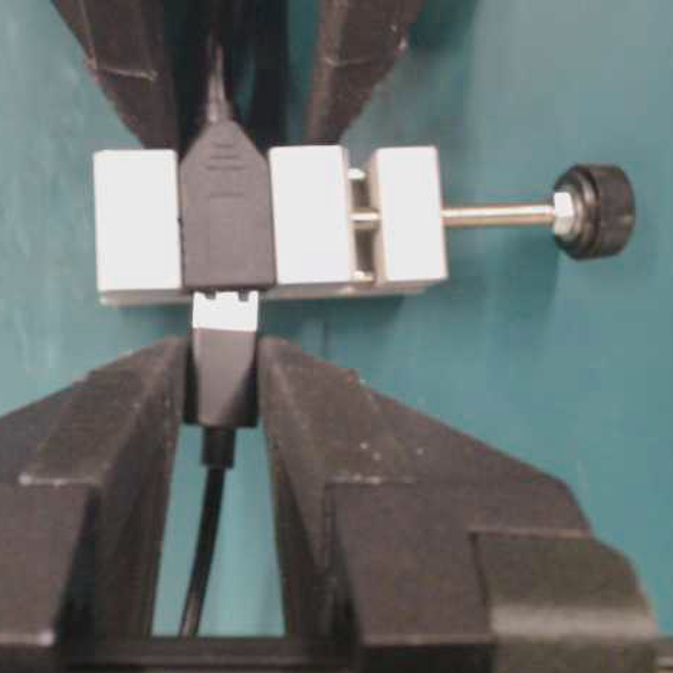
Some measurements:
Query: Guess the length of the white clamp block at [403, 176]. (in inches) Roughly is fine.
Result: 1 inch.
